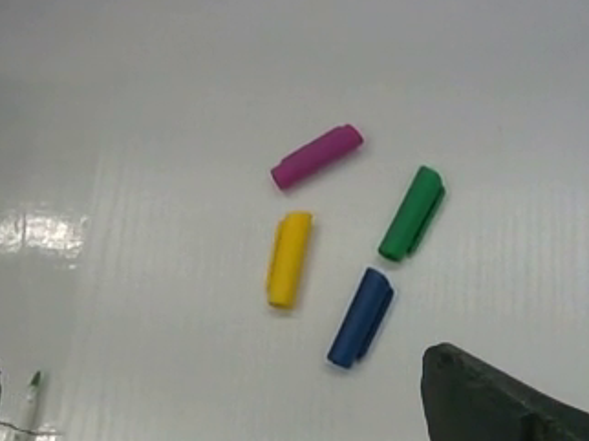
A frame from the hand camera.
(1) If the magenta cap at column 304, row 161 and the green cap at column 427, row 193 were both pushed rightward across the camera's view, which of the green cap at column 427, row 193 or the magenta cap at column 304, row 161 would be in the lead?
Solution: the green cap
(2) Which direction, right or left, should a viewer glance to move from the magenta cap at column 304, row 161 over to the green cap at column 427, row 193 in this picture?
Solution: right
